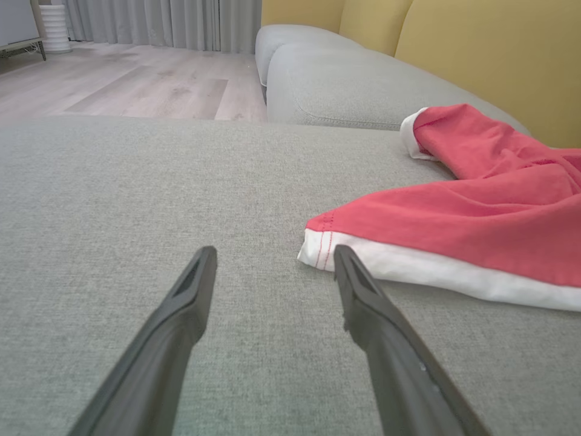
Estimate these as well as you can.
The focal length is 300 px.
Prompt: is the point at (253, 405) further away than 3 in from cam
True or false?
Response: True.

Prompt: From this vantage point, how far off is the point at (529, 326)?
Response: 6.4 in.

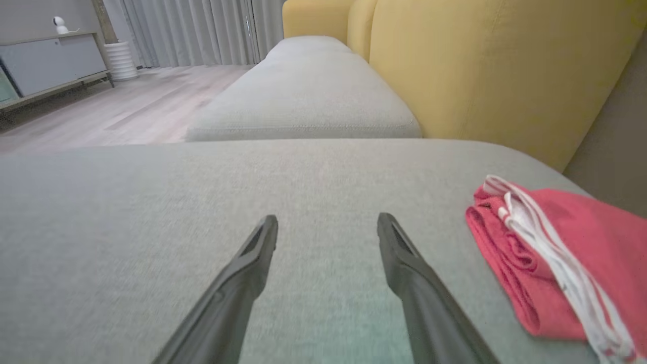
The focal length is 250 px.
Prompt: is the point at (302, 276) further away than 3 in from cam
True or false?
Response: True.

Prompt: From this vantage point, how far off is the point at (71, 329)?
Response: 5.7 in.

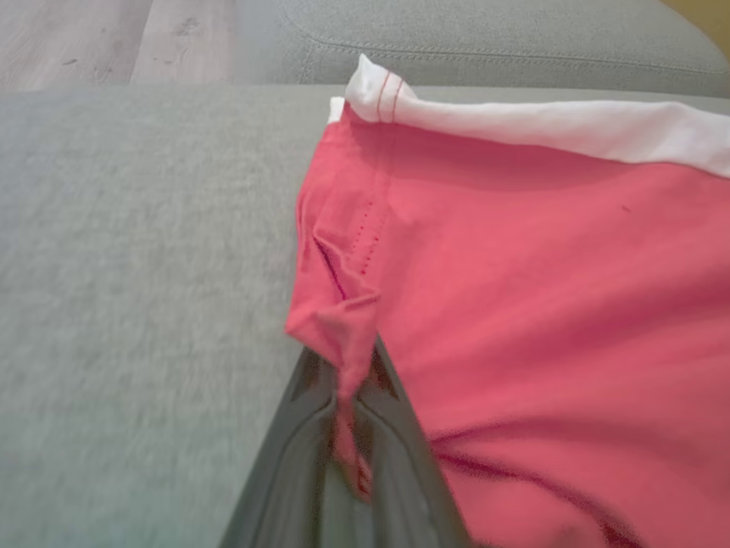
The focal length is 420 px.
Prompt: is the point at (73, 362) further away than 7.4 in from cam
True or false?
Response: False.

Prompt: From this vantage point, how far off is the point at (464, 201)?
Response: 6.1 in.

